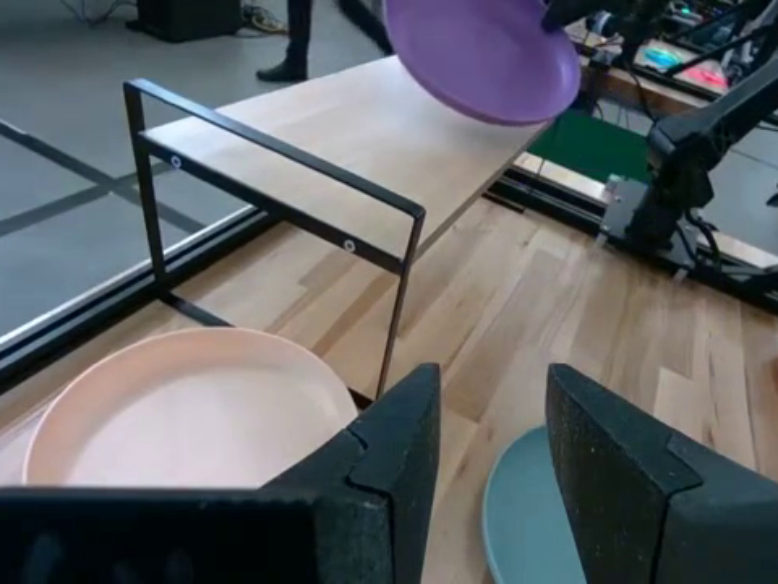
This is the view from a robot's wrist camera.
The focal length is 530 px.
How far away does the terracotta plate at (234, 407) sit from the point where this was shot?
Approx. 365mm.
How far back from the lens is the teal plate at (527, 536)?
Approx. 342mm.
